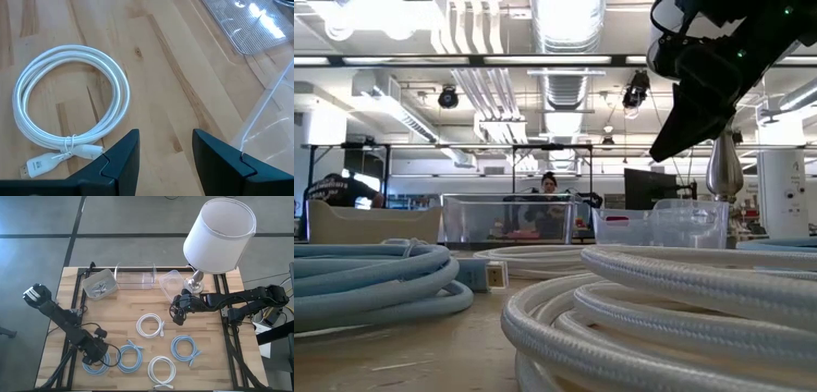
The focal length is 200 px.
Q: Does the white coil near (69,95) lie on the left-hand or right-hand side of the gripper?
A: Left.
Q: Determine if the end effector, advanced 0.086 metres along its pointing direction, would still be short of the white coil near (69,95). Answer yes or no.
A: Yes.
